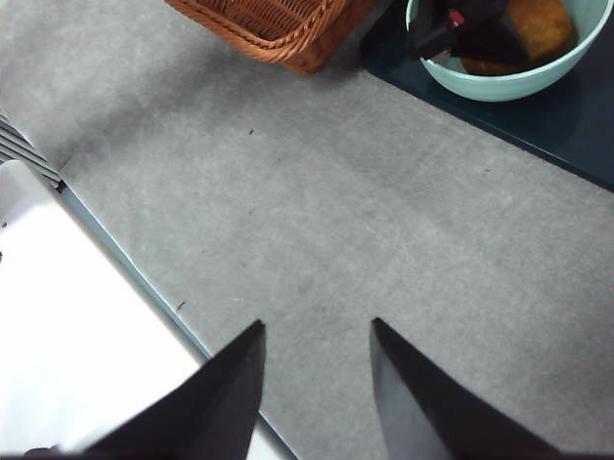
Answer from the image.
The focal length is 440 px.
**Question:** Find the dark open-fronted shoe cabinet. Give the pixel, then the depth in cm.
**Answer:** dark open-fronted shoe cabinet not visible

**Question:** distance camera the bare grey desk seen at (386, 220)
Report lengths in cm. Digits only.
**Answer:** 31.2

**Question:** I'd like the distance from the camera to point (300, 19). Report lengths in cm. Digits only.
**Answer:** 39.6

